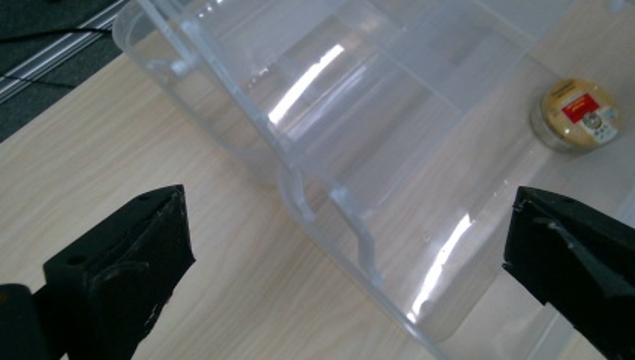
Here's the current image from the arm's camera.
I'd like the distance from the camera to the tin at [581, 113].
around 30.2 centimeters
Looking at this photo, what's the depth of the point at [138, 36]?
around 34.7 centimeters
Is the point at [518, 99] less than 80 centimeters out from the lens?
yes
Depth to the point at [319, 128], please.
around 32.3 centimeters
